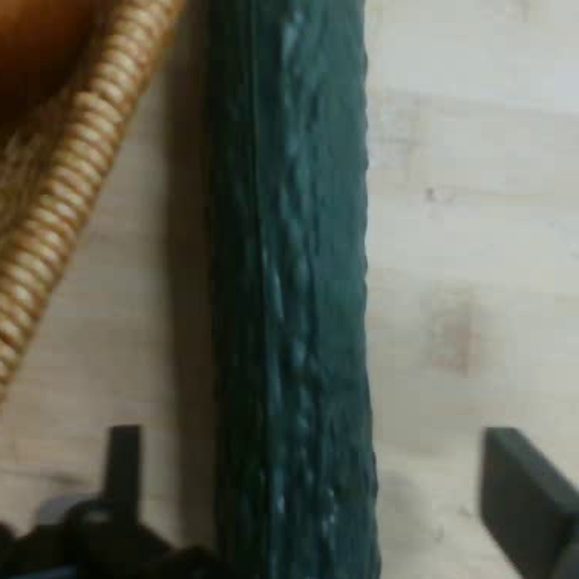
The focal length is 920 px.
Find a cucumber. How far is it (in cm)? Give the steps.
Position in the image: (294, 308)
Endpoints: (209, 268), (367, 264)
Size in the image = √((367 - 209)² + (268 - 264)²) = 158 px
True size ≈ 3.5 cm
Distance from the camera = focal length · true size / size in the image = 920 · 3.5 / 158 = 20.4 cm
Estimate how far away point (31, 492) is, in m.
0.220
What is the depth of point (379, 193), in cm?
23.2
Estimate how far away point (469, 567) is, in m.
0.218
